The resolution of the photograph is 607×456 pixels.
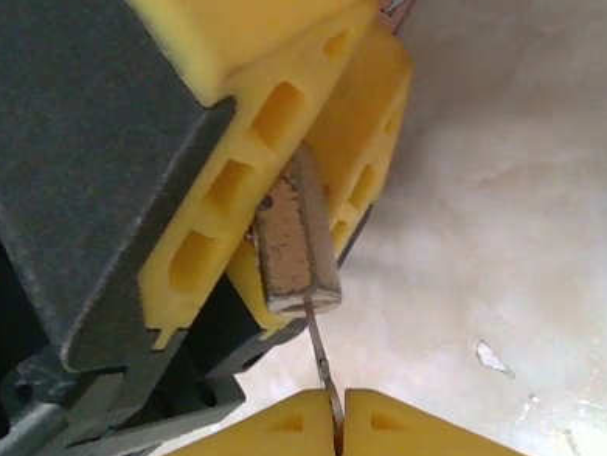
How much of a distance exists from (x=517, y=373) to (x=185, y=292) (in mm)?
96

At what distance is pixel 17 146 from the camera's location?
0.082m

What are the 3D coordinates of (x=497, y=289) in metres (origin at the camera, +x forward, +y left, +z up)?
(0.153, -0.049, -0.015)

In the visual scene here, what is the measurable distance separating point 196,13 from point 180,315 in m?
0.043

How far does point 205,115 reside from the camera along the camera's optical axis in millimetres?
75

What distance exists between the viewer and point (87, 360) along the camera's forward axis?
0.078 m

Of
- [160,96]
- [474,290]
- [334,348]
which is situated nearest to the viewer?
[160,96]

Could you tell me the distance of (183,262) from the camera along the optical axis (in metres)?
0.087

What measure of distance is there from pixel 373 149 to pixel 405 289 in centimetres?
7.1

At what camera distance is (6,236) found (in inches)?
3.18

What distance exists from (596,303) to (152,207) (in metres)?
0.101

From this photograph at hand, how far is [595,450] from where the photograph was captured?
13.5 cm

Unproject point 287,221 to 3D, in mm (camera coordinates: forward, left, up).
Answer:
(96, 2, 1)

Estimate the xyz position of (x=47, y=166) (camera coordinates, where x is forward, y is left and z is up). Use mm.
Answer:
(80, 33, 8)

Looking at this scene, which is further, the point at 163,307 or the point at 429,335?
the point at 429,335

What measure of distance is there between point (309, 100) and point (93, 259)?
0.038m

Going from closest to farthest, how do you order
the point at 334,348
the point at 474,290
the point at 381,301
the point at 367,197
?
the point at 367,197, the point at 474,290, the point at 381,301, the point at 334,348

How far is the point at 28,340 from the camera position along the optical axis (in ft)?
0.309

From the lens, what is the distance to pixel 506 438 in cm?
15.5

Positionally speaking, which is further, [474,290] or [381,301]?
[381,301]

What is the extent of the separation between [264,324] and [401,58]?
0.058 metres

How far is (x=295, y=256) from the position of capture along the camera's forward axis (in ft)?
0.316
